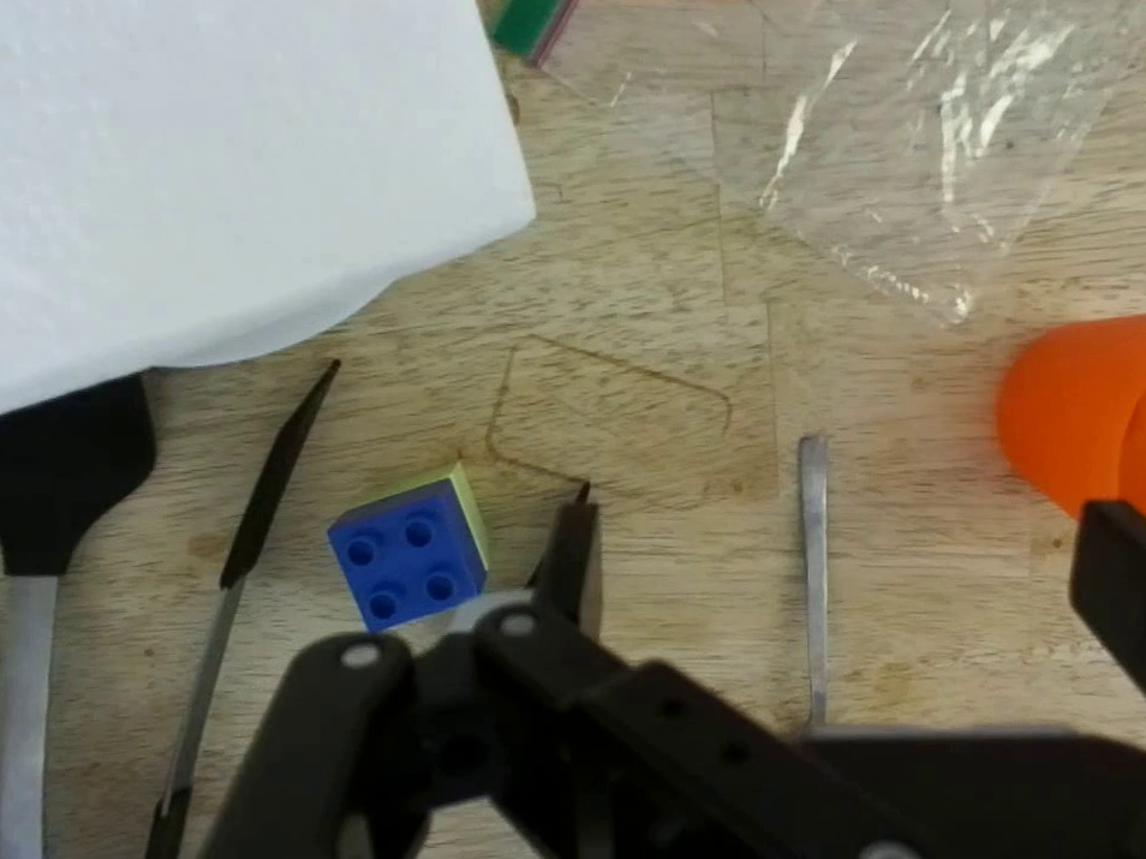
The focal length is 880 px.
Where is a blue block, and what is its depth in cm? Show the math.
Pixel: (403, 538)
Opposite edges: (346, 578), (474, 533)
Apparent span = √((474 - 346)² + (578 - 533)²) = 136 px
Actual span ≈ 3.5 cm
Distance from the camera = focal length × actual span / apparent span = 880 × 3.5 / 136 = 22.6 cm
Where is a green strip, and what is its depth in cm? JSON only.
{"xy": [514, 34], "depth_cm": 25.3}
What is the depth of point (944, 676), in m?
0.302
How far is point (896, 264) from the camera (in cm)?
27.6
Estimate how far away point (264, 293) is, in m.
0.153
